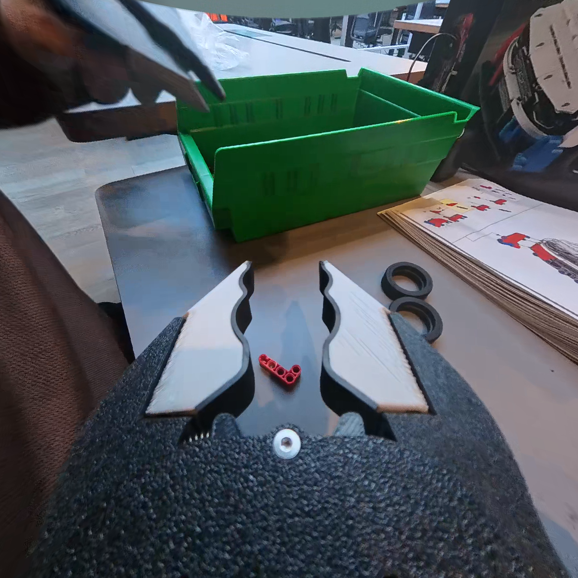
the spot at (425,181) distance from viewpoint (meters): 0.32
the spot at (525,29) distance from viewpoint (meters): 0.28
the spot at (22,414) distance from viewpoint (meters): 0.13
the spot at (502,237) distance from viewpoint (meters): 0.25
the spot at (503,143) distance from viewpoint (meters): 0.33
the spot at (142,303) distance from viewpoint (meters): 0.22
